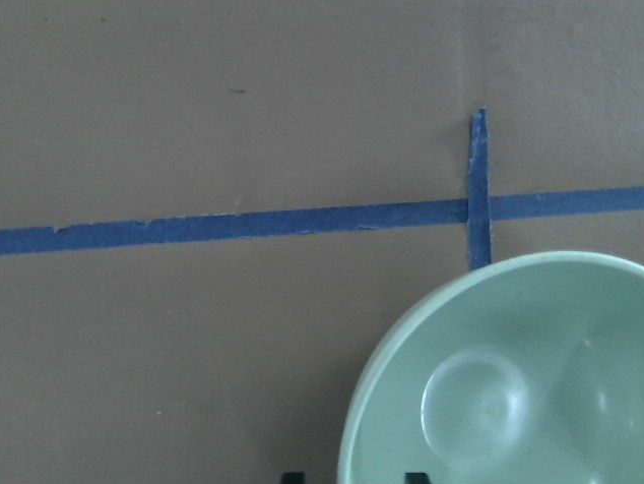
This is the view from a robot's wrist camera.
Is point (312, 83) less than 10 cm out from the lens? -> No
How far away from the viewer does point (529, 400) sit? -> Approximately 18.8 cm
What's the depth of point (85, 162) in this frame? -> Approximately 17.8 cm
